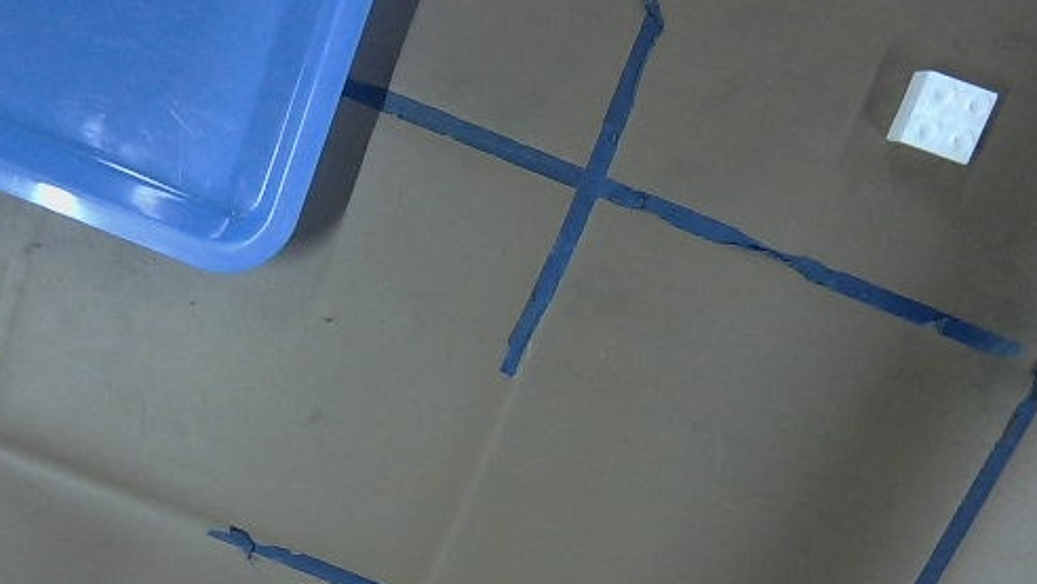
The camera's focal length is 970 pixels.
What's the block @ (943, 117)'s width?
[a] 5.4 cm
[b] 8.1 cm
[c] 3.6 cm
Answer: c
Could you estimate how far the block @ (943, 117) is from the camera?
[a] 83.9 cm
[b] 42.3 cm
Answer: b
